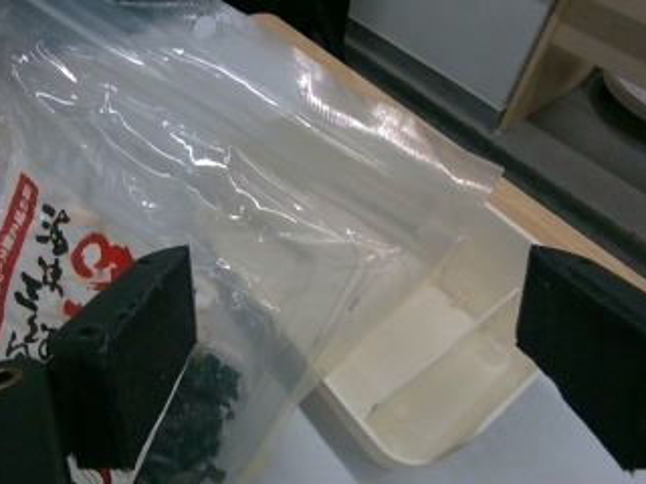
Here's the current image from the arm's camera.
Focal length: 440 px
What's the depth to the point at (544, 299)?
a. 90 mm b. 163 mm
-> a
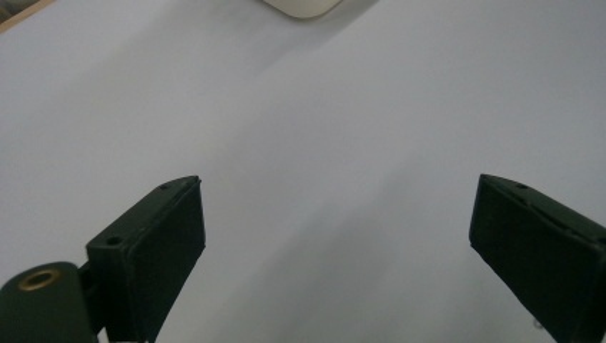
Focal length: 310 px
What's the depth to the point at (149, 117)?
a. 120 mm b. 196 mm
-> b
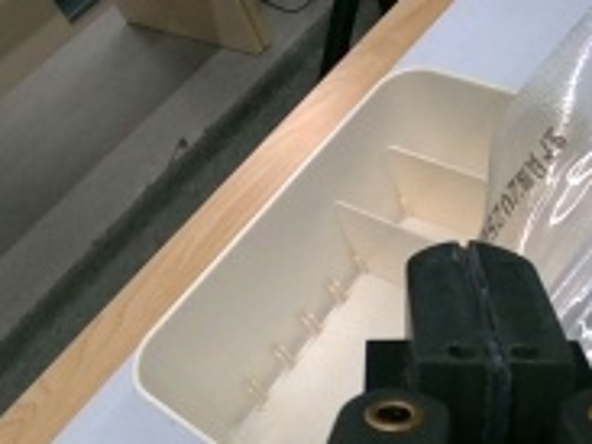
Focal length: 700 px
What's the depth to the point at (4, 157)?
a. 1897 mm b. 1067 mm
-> a
